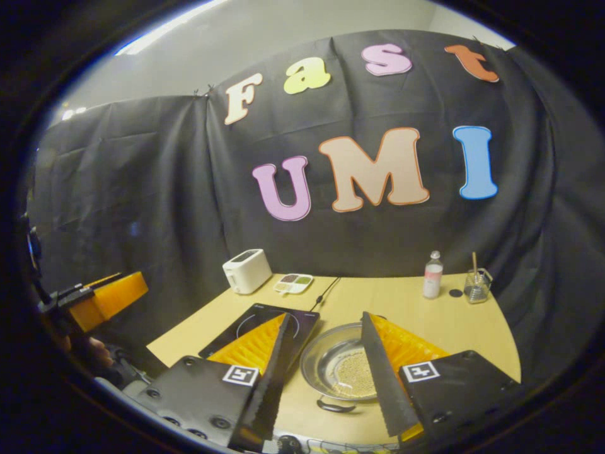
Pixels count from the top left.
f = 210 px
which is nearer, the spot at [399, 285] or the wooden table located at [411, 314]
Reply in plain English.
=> Going with the wooden table located at [411, 314].
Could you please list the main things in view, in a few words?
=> Gripper jaws, table, pan, cooktop, white appliance, bottle, jar, colourful letters, black curtain
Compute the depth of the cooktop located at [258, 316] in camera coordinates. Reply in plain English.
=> Roughly 59.8 centimetres from the viewpoint.
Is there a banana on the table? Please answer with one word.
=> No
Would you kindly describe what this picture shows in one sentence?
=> A fisheye view shows black and orange gripper jaws over a light wooden table with a metal pan, a black cooktop and a few other items, in front of a black curtain with colourful letters spelling "Fast UMI".
